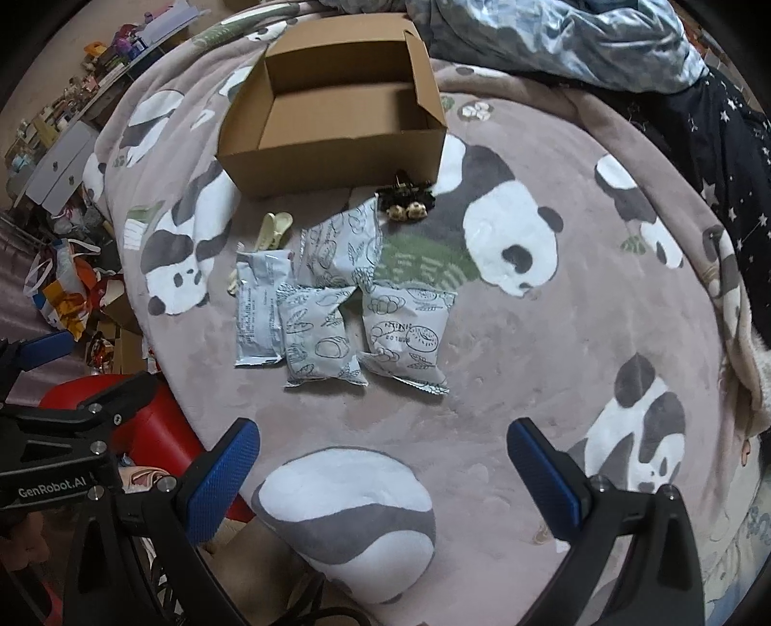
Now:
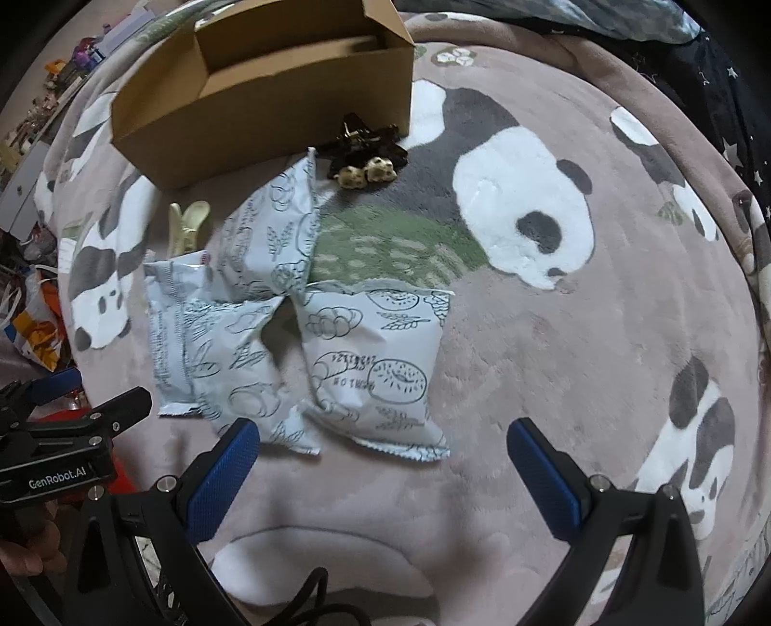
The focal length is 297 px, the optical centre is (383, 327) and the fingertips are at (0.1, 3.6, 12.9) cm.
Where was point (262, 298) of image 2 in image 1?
[338, 286]
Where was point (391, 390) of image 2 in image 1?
[418, 343]
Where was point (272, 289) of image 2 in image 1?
[347, 281]
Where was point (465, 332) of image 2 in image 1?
[462, 318]
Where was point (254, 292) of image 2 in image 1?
[333, 282]
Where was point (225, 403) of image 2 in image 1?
[312, 349]
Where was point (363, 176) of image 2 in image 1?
[405, 213]
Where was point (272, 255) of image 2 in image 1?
[351, 261]
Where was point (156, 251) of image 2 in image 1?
[244, 244]
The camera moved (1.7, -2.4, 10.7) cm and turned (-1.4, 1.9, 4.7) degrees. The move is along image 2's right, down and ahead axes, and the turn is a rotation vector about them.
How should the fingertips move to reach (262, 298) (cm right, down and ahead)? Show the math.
In image 1: (338, 286)
Lens distortion: too large to triangulate
Depth by eye ≈ 16.3 cm
Right of the camera ≈ -7.1 cm
Down from the camera ≈ -1.7 cm
From the fingertips = (right, down, depth) - fingertips = (-7.1, -1.7, 16.3) - (0.1, 3.6, 12.9) = (-7.2, -5.3, 3.4) cm
If I closed now, would that point be between the fingertips? no
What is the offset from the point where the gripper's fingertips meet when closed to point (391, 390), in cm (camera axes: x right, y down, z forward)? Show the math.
In image 1: (418, 343)
Lens distortion: small
Corrected for the turn = (418, 343) rotated by (1.4, -1.9, -4.7) degrees = (409, 333)
Disparity in y = 333 - 390 = -57 px
Pixels from centre = 333 - 327 = 6 px
Depth = (focal length × move down - pixels from centre × move ahead) / disparity = (297 × (-2.4) - 6 × 10.7) / (-57) = (-712.8 - 64.2) / (-57) = -777 / (-57) = 13.6 cm
Right of the camera = (x - centre x) × depth / focal length = (391 - 383) × 13.6 / 297 = 0.4 cm
Down from the camera = (y - centre y) × depth / focal length = (390 - 327) × 13.6 / 297 = 2.9 cm
From the fingertips = (right, down, depth) - fingertips = (0.4, 2.9, 13.6) - (0.1, 3.6, 12.9) = (0.3, -0.7, 0.7) cm
If I closed now, would that point be between the fingertips? maybe
